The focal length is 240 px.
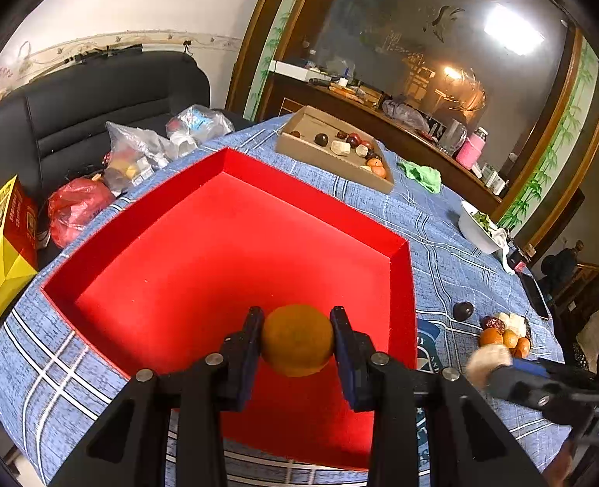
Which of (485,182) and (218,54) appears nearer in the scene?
(485,182)

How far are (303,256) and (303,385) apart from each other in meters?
0.116

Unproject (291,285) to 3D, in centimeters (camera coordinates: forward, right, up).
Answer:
(19.2, -0.6, -3.4)

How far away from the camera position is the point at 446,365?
0.607 ft

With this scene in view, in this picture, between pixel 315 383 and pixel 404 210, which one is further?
pixel 404 210

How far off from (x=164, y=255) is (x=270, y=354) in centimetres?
11.8

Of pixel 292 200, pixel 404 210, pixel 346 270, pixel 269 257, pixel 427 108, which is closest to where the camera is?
pixel 269 257

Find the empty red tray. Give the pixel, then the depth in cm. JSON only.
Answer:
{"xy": [228, 238], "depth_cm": 20.0}

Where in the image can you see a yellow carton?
(9, 246)

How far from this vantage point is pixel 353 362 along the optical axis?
75mm

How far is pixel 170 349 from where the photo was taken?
11.9 centimetres

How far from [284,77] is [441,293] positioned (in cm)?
111.4

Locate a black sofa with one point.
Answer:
[84, 106]

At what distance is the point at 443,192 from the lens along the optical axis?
1.949 feet

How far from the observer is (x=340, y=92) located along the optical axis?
33.37 inches

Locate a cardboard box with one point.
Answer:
(333,150)

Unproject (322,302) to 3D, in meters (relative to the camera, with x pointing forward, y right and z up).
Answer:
(0.191, 0.019, -0.048)

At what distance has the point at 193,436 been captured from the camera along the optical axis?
0.041 metres

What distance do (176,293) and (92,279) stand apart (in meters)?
0.066

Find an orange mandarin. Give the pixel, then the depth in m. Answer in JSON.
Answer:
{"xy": [297, 340], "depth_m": 0.096}

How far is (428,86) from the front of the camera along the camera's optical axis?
799 mm

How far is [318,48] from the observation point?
96.3 centimetres

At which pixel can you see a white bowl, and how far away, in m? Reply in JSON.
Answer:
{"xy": [477, 228], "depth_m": 0.389}
